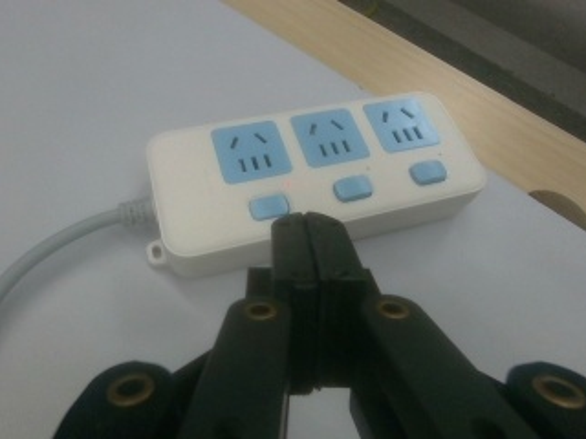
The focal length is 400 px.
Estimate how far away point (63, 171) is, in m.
0.22
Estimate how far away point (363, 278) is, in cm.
8.1
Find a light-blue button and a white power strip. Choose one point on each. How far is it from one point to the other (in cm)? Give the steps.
Light-blue button: pixel (354, 187), depth ≈ 19.1 cm
White power strip: pixel (367, 161), depth ≈ 20.2 cm
Difference in the image plane ≈ 1.7 cm
Depth difference = 20.2 − 19.1 = 1.1 cm
Distance = √(difference in the image plane² + depth difference²) = √(1.7² + 1.1²) = 2.0 cm
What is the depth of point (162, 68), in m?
0.26
